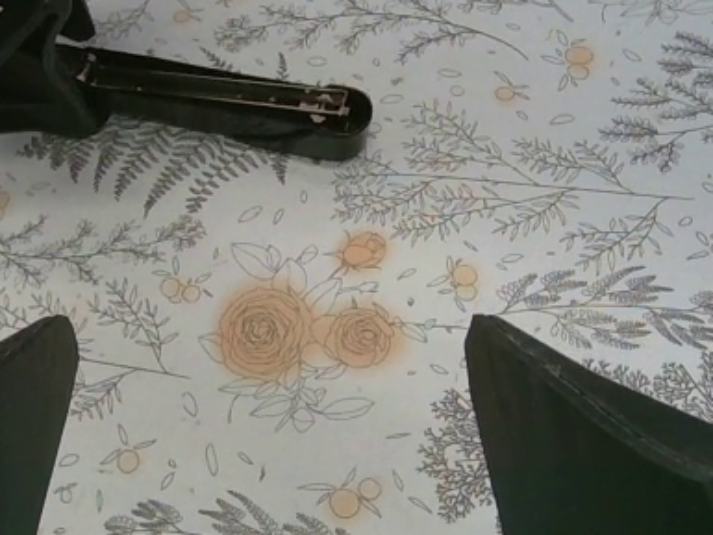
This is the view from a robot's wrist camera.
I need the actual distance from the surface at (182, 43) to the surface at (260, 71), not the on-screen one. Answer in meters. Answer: 0.049 m
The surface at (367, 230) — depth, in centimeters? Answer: 32.9 cm
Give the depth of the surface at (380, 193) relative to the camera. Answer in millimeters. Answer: 336 mm
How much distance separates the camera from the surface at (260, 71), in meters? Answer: 0.368 m
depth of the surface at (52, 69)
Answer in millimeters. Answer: 294 mm
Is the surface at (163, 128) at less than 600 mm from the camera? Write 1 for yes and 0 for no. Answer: 1
